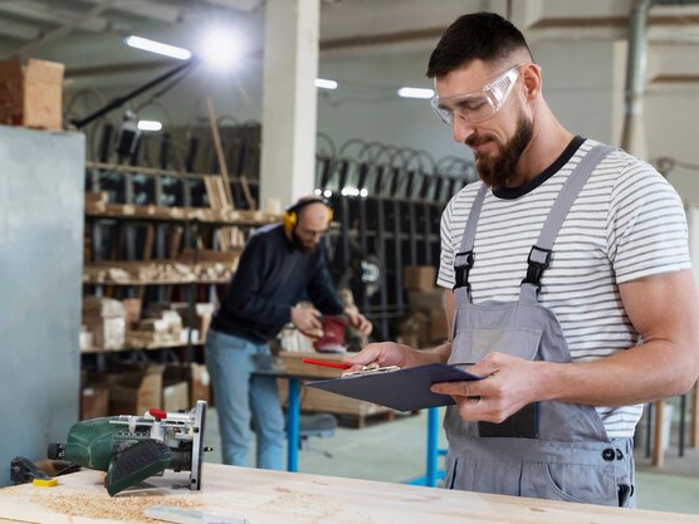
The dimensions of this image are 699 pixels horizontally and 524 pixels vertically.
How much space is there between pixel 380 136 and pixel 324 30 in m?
2.64

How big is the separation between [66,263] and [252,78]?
344 inches

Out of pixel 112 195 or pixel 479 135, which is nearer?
pixel 479 135

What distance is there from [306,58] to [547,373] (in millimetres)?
6070

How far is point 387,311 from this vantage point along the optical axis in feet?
34.3

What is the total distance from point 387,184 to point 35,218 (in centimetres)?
826

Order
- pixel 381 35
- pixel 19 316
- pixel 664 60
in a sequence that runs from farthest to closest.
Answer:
pixel 664 60 > pixel 381 35 > pixel 19 316

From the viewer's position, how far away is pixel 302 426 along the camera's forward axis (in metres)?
5.14

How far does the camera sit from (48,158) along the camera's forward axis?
4.46 metres

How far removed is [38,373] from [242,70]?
8.98m

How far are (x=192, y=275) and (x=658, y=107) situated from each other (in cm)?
800

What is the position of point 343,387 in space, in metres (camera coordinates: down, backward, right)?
(0.21, -1.66, -0.01)

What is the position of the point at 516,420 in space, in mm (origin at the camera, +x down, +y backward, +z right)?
(275, -1720, 289)

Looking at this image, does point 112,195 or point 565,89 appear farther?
point 565,89

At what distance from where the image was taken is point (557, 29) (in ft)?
30.1

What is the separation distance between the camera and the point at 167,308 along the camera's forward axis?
698 cm

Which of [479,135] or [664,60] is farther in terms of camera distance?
[664,60]

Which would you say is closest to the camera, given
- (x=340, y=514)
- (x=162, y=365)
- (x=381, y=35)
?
(x=340, y=514)

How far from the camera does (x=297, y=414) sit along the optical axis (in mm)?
4835

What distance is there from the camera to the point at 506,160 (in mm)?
1823

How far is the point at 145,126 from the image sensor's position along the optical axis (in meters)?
11.4

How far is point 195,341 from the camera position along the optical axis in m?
7.10

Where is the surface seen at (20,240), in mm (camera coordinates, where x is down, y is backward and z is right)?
(-94, -4376, -1442)
